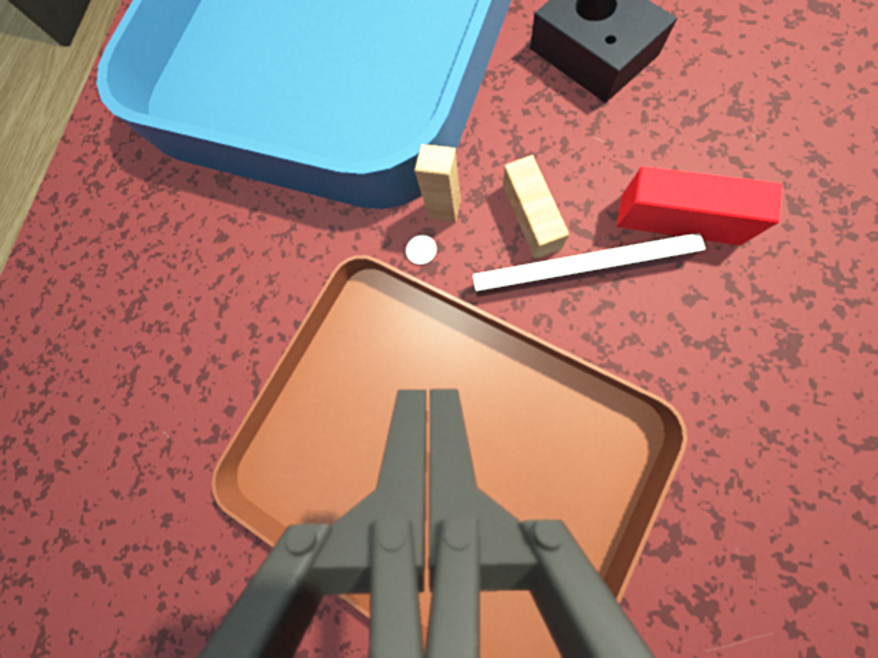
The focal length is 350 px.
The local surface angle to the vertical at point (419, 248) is 90 degrees.
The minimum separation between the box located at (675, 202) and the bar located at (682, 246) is 0.5 cm.
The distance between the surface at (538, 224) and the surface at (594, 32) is 13.7 cm.
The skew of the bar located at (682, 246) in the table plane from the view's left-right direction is 8 degrees.
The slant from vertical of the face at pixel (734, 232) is 0 degrees.
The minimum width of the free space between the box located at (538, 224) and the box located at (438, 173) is 3.0 cm.
